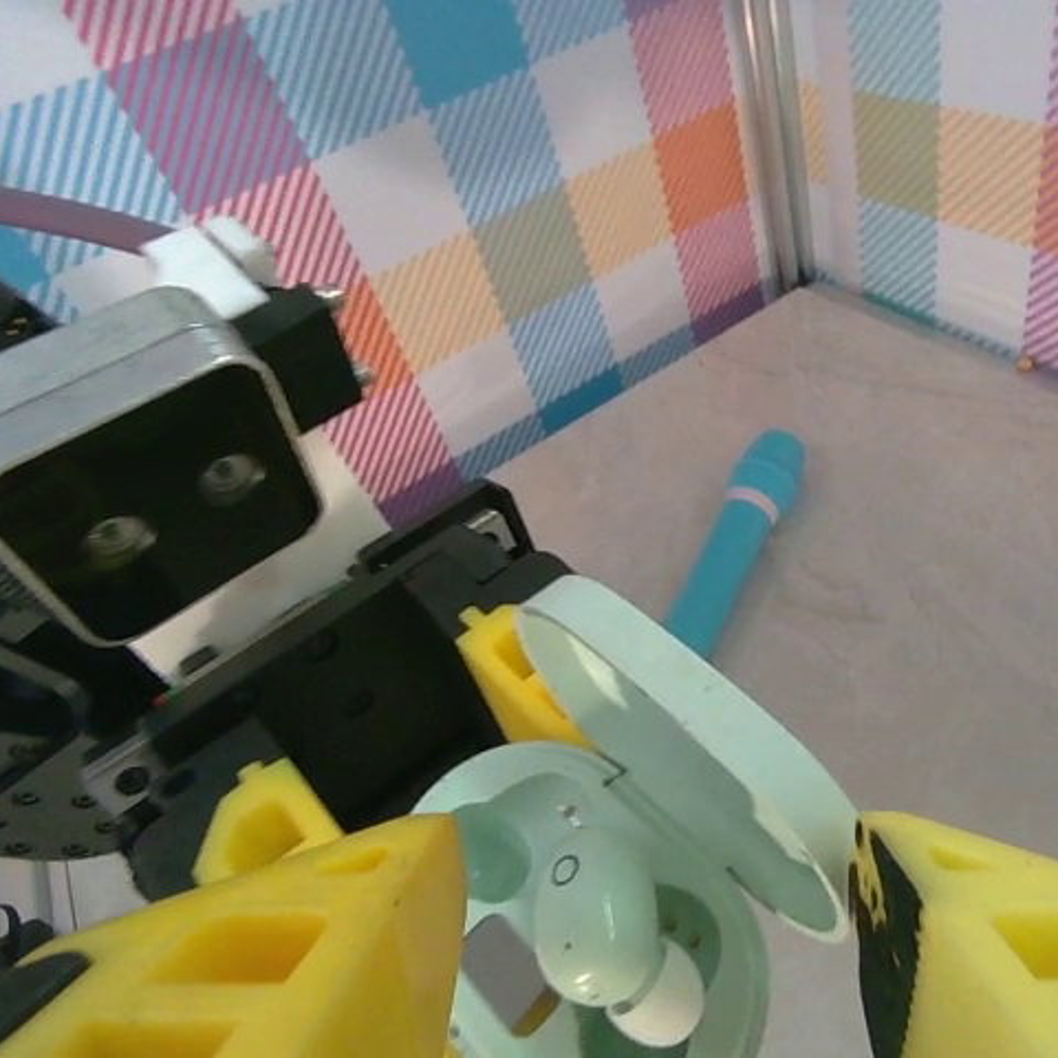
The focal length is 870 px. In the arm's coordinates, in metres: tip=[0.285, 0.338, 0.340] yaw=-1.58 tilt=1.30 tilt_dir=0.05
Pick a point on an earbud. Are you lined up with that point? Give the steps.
Earbud: at (598, 915)
Where the gripper would land if lowered straight down: (695, 955)
Offset right in the picture ≈ -0.010 m
Offset up in the picture ≈ 0.003 m
Picture right, in the arm's axes = (cos(yaw), sin(yaw)) = (cos(-1.58), sin(-1.58)) = (-0.009, -1.000)
Picture up, in the arm's axes = (-sin(yaw), cos(yaw)) = (1.000, -0.009)
Move = offset right * picture right + offset up * picture up = -0.010 * (-0.009, -1.000) + 0.003 * (1.000, -0.009) = (0.003, 0.010) m
New position = tip + move = (0.285, 0.338) + (0.003, 0.010) = (0.288, 0.348) m
Distance to move = sqrt(0.003^2 + 0.010^2) = 0.010 m
Lined up (within 0.02 m)? 0.010 < 0.02, so yes
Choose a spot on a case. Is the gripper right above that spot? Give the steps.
Case: at (521, 882)
Where the gripper would land if lowered straight down: (695, 955)
Offset right in the picture ≈ -0.024 m
Offset up in the picture ≈ 0.013 m
Picture right, in the arm's axes = (cos(yaw), sin(yaw)) = (cos(-1.58), sin(-1.58)) = (-0.009, -1.000)
Picture up, in the arm's axes = (-sin(yaw), cos(yaw)) = (1.000, -0.009)
Move = offset right * picture right + offset up * picture up = -0.024 * (-0.009, -1.000) + 0.013 * (1.000, -0.009) = (0.013, 0.024) m
New position = tip + move = (0.285, 0.338) + (0.013, 0.024) = (0.298, 0.362) m
Distance to move = sqrt(0.013^2 + 0.024^2) = 0.027 m
Lined up (within 0.02 m)? 0.027 >= 0.02, so no
